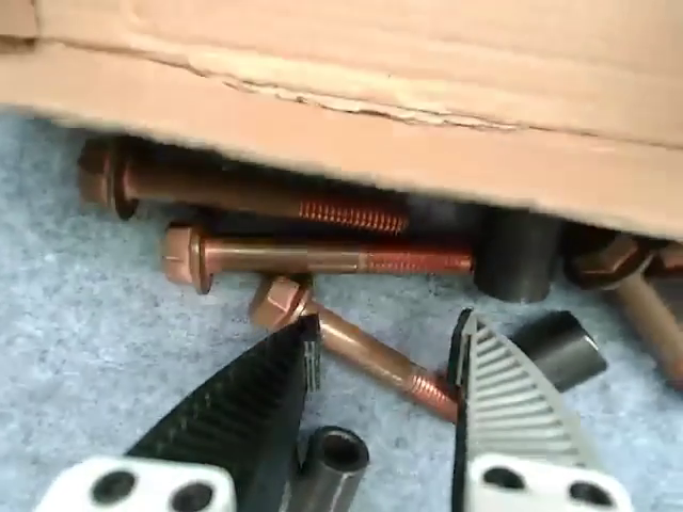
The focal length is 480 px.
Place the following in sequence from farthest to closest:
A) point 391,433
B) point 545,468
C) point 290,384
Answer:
point 391,433
point 290,384
point 545,468

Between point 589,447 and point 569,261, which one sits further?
point 569,261

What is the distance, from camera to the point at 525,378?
3.72 inches

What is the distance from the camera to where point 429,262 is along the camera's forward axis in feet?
0.37

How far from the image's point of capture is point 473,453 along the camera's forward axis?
75mm

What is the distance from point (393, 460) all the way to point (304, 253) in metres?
0.07

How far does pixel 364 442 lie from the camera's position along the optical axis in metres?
0.14

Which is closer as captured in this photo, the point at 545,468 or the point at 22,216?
the point at 545,468

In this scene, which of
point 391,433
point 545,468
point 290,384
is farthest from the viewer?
point 391,433

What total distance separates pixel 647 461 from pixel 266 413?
115mm

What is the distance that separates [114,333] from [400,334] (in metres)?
0.08

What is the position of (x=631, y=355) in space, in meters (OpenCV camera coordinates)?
(0.076, 0.027, 0.124)

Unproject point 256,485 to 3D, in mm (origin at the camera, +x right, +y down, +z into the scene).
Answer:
(-13, 39, 81)

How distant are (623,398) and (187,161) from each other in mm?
127

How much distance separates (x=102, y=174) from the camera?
10.3 centimetres

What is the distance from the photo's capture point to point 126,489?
0.240 ft

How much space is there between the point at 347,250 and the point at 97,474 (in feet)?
0.21

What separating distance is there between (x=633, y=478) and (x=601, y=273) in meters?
0.07

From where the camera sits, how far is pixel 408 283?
12.2 cm

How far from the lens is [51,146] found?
110 mm

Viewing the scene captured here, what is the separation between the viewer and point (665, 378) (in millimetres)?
125

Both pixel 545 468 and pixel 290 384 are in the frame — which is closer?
pixel 545 468

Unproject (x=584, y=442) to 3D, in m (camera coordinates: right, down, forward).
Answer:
(0.041, 0.032, 0.080)
